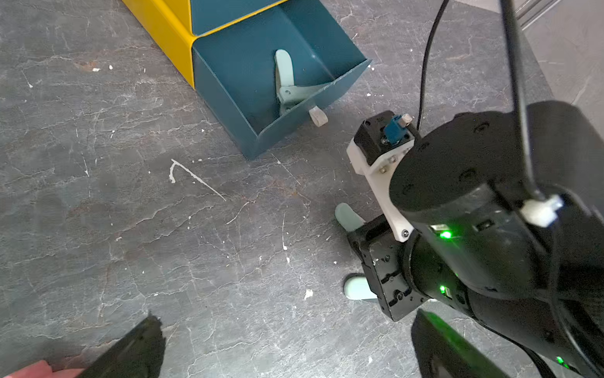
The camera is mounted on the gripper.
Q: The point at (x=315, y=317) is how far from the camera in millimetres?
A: 271 millimeters
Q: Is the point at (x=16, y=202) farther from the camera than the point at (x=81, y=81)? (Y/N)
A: N
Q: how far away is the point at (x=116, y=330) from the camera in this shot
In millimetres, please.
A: 213 millimeters
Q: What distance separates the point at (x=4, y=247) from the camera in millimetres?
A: 204 millimeters
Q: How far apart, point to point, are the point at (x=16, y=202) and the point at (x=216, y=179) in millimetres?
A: 169 millimeters
